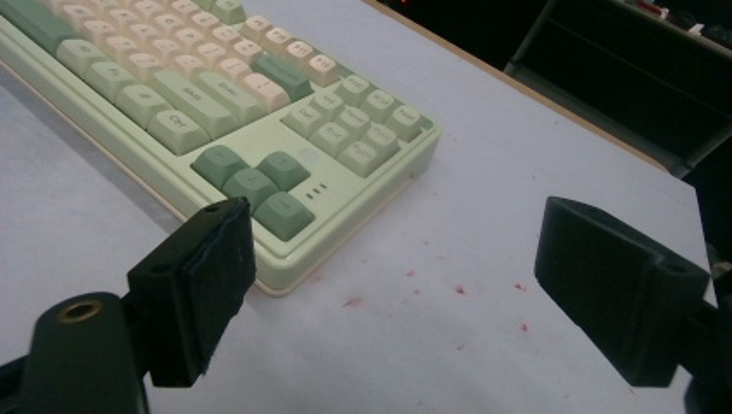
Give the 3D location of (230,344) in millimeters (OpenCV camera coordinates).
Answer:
(-50, 51, 139)

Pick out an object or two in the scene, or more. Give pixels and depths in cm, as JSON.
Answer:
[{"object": "darker green arrow keys", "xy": [252, 183], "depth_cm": 15.8}]

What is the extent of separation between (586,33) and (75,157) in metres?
1.659

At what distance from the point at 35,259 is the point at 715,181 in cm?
186.3

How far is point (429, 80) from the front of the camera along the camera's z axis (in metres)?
0.371

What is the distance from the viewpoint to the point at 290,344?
14.6cm

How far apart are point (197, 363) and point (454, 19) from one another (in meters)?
1.939

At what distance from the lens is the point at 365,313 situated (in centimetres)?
16.6

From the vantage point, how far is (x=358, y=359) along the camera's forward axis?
15.1cm

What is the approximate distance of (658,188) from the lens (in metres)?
0.370

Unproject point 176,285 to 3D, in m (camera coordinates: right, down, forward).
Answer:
(-0.032, 0.013, 0.064)

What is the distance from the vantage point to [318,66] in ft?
0.767

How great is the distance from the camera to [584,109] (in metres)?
1.506

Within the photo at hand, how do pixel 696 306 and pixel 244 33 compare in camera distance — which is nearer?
pixel 696 306

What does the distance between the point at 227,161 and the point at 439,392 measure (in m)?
0.132

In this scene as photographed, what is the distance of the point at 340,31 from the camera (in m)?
0.387

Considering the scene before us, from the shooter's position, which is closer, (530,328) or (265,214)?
(265,214)

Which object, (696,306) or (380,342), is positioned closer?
(696,306)
